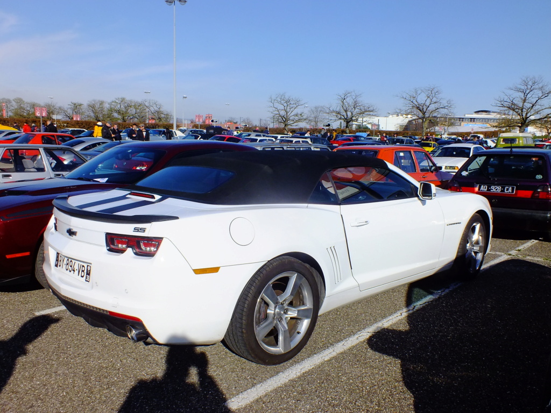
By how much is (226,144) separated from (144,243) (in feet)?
13.6

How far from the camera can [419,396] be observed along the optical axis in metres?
2.73

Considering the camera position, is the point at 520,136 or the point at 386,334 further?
the point at 520,136

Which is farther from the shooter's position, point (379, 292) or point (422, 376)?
point (379, 292)

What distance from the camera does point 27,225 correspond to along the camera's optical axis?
388 centimetres

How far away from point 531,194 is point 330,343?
16.4 ft

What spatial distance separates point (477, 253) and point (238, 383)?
344 centimetres

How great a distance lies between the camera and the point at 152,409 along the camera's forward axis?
2.55 m

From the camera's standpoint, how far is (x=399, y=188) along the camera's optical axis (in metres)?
4.25

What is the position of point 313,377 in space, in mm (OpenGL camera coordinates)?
(250, -1108, -2906)

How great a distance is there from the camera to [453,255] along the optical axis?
4.58 meters

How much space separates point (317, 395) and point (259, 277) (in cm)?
78

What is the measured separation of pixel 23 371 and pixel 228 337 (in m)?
1.37

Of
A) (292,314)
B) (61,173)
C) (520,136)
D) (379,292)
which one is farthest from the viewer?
(520,136)

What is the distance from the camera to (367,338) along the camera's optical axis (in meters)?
3.50

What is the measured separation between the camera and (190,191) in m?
3.31

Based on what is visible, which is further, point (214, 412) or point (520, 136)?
point (520, 136)

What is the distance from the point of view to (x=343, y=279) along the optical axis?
11.1ft

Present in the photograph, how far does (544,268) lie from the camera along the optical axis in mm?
5574

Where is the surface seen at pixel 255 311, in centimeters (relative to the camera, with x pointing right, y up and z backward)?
(-13, -66, -281)

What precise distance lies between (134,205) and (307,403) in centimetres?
166

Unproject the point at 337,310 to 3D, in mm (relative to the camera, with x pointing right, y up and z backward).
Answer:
(568, -946, -4094)

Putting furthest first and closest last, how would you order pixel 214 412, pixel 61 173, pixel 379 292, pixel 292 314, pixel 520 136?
pixel 520 136, pixel 61 173, pixel 379 292, pixel 292 314, pixel 214 412
